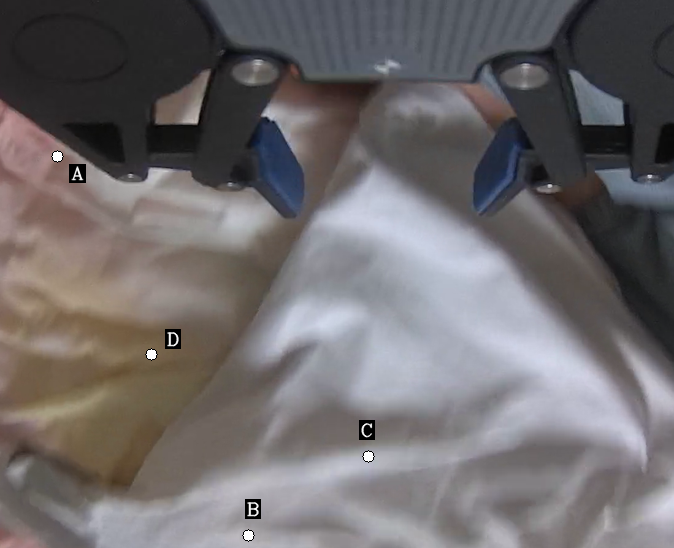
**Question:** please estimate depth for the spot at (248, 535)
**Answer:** 29.0cm.

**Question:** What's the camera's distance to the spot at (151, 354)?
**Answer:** 28.3cm.

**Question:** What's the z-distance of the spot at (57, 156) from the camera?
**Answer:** 26.8cm.

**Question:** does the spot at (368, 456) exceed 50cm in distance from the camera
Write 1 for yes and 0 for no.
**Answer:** 0

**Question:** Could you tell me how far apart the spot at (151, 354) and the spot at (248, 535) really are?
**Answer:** 14.7cm.

